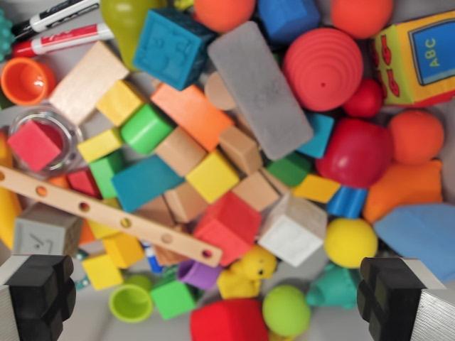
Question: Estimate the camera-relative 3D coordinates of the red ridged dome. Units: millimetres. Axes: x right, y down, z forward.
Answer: (86, -97, 340)

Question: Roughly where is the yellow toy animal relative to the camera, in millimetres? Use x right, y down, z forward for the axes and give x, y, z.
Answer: (18, 127, 453)

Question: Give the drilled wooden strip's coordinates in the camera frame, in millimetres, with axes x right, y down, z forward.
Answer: (-147, 50, 423)

